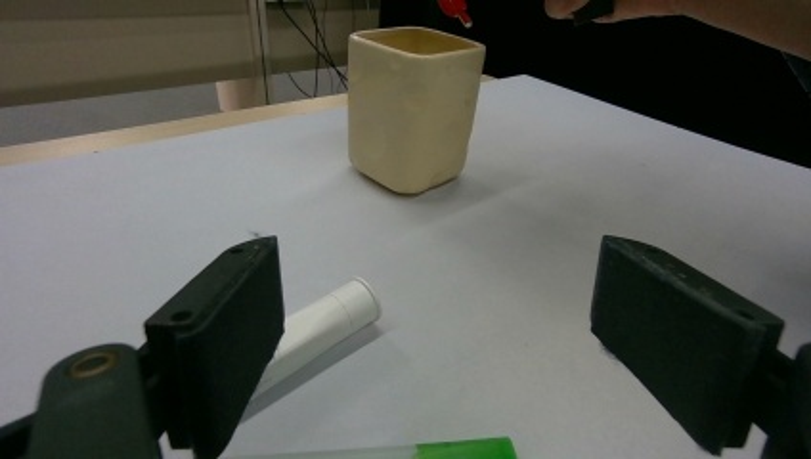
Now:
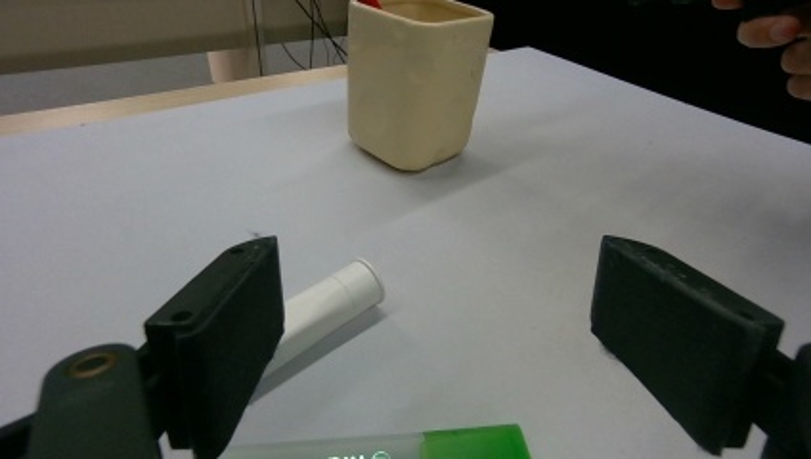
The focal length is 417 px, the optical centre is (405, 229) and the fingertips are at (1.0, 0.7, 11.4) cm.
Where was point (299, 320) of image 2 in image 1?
[297, 337]
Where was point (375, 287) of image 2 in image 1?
[372, 305]
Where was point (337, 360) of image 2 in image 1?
[334, 376]
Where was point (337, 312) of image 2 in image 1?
[335, 329]
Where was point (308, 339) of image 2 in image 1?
[306, 355]
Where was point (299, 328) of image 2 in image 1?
[297, 345]
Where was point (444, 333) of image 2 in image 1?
[439, 350]
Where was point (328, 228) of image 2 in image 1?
[327, 249]
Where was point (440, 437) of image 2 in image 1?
[433, 449]
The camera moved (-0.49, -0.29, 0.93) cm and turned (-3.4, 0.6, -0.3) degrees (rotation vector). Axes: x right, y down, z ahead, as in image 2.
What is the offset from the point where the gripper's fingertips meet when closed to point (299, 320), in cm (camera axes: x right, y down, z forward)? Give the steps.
Same point in image 1: (297, 337)
Lens distortion: small
Corrected for the turn = (297, 337) rotated by (3.4, -0.6, 0.3) degrees = (293, 311)
Shift in y = 311 - 320 = -9 px, too small to triangulate
Depth ≈ 18.6 cm
Right of the camera = (x - centre x) · depth / focal length = (299 - 405) · 18.6 / 417 = -4.7 cm
Down from the camera = (y - centre y) · depth / focal length = (320 - 229) · 18.6 / 417 = 4.1 cm
Offset = (right, down, depth) - fingertips = (-4.7, 4.1, 18.6) - (1.0, 0.7, 11.4) = (-5.7, 3.4, 7.2) cm
Would the fingertips close on that exact spot? no
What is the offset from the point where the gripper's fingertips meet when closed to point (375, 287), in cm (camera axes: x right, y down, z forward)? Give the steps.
Same point in image 1: (372, 305)
Lens distortion: small
Corrected for the turn = (372, 305) rotated by (3.4, -0.6, 0.3) degrees = (368, 280)
Shift in x = 368 - 375 = -7 px, too small to triangulate
Depth ≈ 20.8 cm
Right of the camera = (x - centre x) · depth / focal length = (375 - 405) · 20.8 / 417 = -1.5 cm
Down from the camera = (y - centre y) · depth / focal length = (287 - 229) · 20.8 / 417 = 2.9 cm
Offset = (right, down, depth) - fingertips = (-1.5, 2.9, 20.8) - (1.0, 0.7, 11.4) = (-2.5, 2.2, 9.4) cm
Would the fingertips close on that exact spot? no
